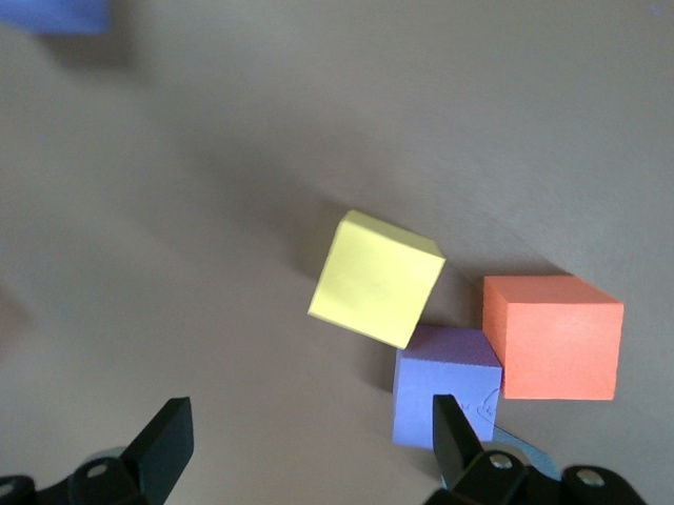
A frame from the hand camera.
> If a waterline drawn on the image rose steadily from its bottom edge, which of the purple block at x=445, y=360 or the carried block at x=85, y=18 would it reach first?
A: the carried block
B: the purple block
B
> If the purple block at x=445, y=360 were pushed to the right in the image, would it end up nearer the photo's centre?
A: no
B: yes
A
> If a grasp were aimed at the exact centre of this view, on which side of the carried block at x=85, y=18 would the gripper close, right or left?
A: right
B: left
A
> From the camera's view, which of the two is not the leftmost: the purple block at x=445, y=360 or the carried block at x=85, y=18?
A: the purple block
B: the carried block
A
